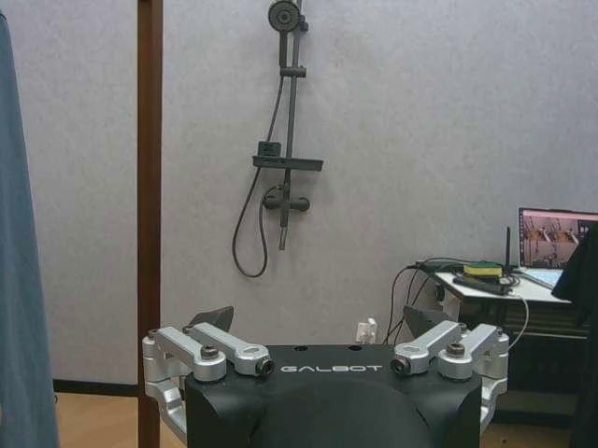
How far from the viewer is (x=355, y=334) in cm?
168.0

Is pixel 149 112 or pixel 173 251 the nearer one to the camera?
pixel 149 112

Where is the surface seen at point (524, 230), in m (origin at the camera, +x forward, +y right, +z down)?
(1.400, 0.856, 0.003)

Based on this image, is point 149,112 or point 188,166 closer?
point 149,112

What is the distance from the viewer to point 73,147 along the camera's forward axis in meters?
1.58

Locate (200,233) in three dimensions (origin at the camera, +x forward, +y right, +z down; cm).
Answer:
(162.8, -44.5, 2.0)

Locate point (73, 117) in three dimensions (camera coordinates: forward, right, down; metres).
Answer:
(1.565, -0.978, -0.483)

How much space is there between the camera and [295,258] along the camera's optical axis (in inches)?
64.49

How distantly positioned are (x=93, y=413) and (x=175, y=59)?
158.0 centimetres

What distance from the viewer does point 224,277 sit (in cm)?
165.2

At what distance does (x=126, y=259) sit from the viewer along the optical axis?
163.9 cm

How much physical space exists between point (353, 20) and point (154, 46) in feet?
3.36

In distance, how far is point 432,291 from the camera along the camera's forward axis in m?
1.60

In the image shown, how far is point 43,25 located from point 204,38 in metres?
0.68

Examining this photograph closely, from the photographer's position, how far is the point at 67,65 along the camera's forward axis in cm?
154.1

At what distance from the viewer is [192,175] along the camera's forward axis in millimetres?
1595

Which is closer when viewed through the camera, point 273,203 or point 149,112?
point 149,112

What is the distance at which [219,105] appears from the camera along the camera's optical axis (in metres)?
1.56

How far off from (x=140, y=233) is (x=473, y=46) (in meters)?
1.50

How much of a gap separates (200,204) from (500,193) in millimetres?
1307

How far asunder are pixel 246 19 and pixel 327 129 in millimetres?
563
